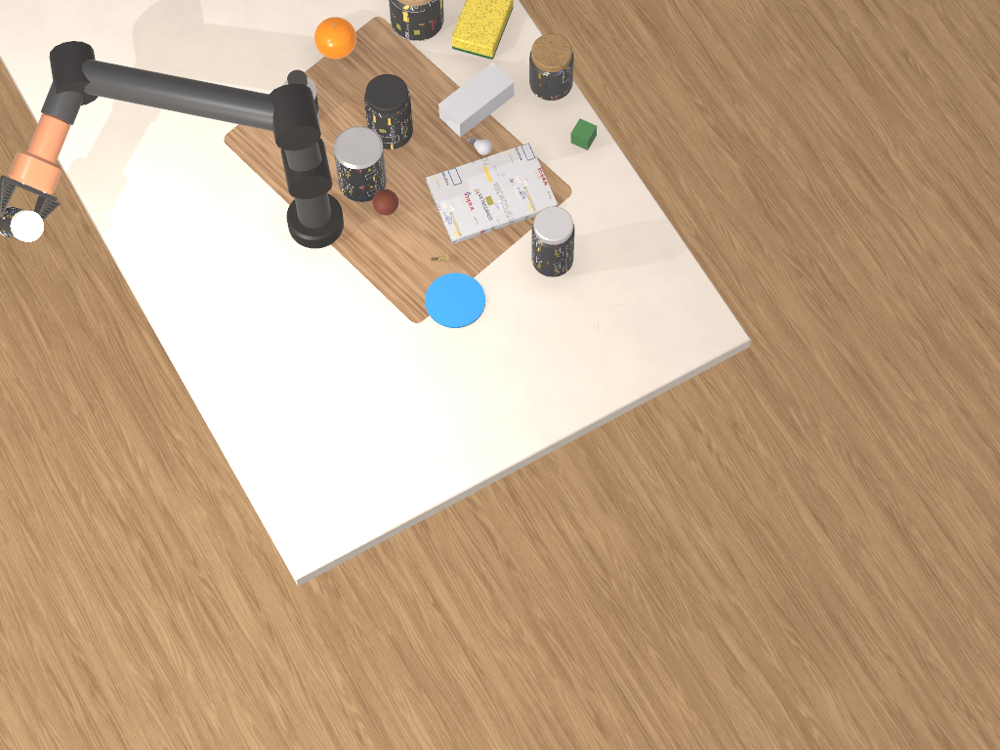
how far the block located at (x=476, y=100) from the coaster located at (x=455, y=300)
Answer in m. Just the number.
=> 0.33
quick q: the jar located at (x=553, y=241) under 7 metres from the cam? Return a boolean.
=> True
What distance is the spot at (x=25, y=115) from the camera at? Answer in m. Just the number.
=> 4.71
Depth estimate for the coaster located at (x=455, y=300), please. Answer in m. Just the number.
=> 3.54
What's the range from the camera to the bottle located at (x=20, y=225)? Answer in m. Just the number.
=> 3.35
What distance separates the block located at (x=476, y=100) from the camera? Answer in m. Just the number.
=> 3.64
